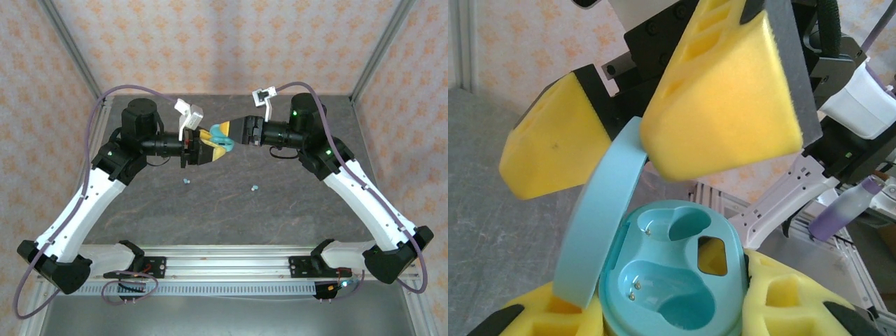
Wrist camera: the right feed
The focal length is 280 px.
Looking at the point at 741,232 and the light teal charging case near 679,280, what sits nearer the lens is the light teal charging case near 679,280.
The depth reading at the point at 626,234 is 8 cm.
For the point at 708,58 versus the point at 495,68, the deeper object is the point at 495,68.
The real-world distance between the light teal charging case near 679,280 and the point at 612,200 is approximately 3 cm.
